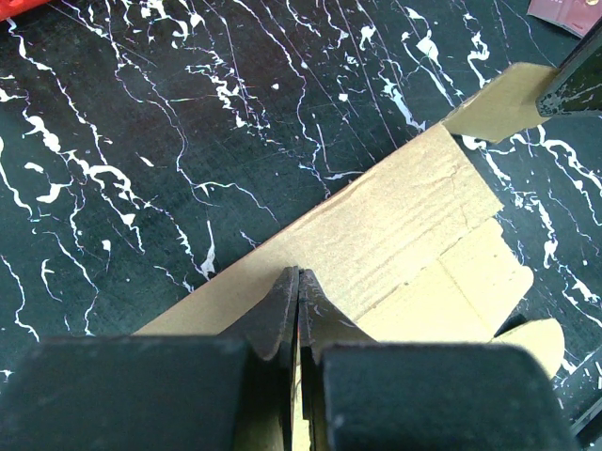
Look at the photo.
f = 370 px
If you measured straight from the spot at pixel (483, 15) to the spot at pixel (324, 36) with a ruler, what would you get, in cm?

Close to 13.0 cm.

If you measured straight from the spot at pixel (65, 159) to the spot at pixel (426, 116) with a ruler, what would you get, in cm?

Close to 25.0 cm.

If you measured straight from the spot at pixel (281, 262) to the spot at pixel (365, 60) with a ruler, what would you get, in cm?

Close to 18.8 cm.

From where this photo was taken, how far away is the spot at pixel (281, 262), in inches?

The spot at pixel (281, 262) sits about 6.0 in away.

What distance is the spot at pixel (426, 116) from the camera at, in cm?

Around 27.0 cm.

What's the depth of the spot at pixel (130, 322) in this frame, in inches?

Roughly 8.9 in.

